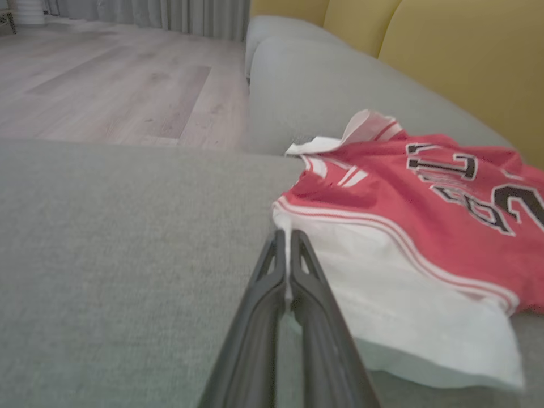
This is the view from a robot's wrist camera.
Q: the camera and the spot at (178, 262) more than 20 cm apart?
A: No
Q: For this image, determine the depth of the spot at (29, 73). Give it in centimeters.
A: 142.8 cm
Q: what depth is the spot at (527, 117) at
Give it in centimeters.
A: 59.2 cm
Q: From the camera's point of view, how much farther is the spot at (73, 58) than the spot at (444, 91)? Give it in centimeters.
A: 88.3 cm
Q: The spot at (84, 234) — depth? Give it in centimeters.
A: 16.6 cm
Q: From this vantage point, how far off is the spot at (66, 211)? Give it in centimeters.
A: 18.2 cm
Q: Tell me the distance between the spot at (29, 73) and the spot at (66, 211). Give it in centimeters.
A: 178.9 cm
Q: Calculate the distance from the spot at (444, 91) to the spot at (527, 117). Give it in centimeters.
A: 32.8 cm
